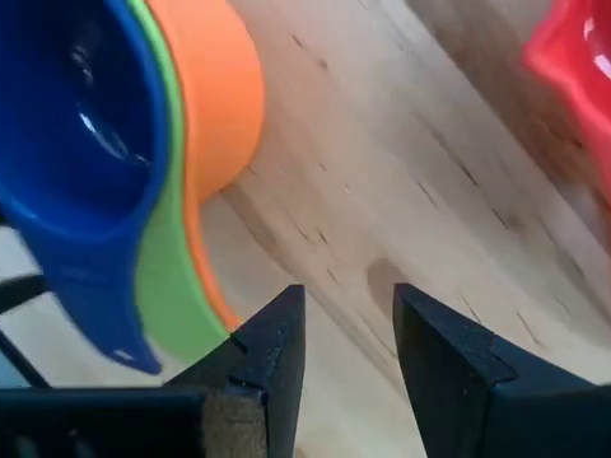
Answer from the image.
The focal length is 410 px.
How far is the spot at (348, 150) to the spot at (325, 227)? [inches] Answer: About 1.2 in.
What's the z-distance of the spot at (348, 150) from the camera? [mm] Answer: About 144 mm.
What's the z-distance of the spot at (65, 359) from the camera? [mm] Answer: About 267 mm.
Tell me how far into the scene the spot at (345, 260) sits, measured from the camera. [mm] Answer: About 161 mm.
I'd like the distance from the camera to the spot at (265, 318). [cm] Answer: About 8.1 cm.
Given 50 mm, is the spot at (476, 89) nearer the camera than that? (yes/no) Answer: No.
